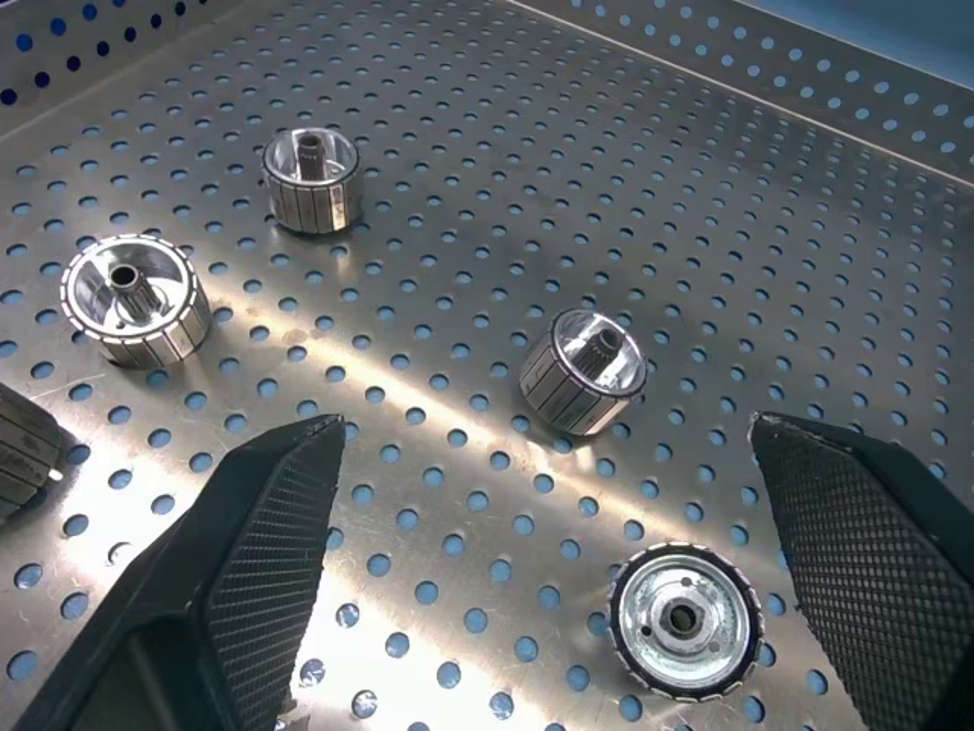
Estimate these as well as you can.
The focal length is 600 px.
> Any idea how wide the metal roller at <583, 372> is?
Around 35 mm
